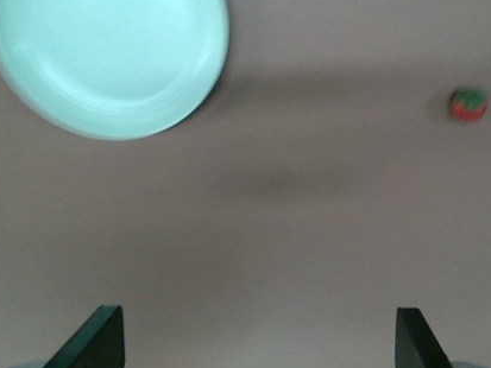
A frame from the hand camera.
Straight-line distance, gripper fingertips to the pale mint plate at (x=105, y=16)?
Options: 33cm | 69cm | 16cm | 146cm
Answer: 33cm
